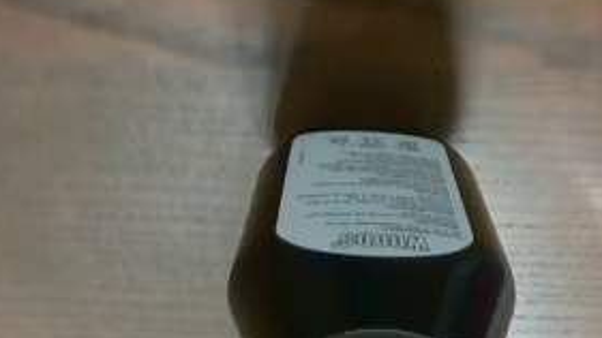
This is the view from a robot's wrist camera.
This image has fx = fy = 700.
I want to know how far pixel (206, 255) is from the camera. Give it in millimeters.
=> Around 203 mm.
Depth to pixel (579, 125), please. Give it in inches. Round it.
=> Around 7 in.
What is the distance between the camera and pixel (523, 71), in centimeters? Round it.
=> Around 17 cm.
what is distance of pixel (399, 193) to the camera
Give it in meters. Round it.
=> Around 0.14 m.
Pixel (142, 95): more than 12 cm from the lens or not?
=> Yep.
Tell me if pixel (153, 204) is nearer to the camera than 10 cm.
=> Nope.
